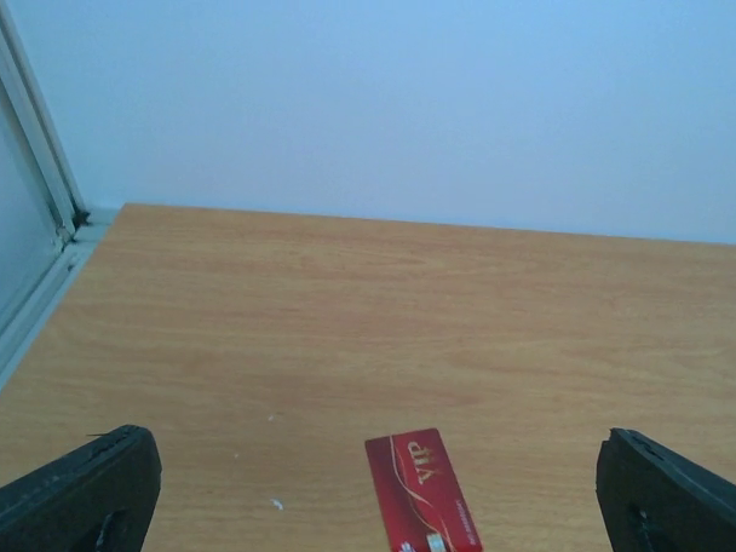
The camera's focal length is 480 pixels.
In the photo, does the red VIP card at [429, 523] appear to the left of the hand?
no

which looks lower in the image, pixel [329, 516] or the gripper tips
pixel [329, 516]

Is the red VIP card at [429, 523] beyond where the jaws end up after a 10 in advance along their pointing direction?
no

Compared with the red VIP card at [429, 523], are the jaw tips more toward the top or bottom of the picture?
top

